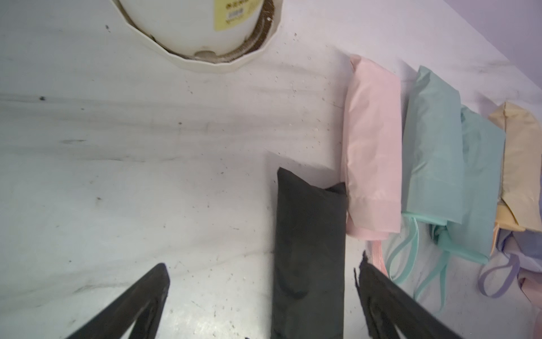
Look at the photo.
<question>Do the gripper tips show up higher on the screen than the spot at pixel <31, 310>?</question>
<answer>yes</answer>
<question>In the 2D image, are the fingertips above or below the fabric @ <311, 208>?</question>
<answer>below</answer>
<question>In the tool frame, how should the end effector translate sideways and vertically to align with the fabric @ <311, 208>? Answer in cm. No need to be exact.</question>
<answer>right 4, down 2</answer>
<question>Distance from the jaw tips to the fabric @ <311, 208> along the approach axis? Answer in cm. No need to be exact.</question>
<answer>8</answer>
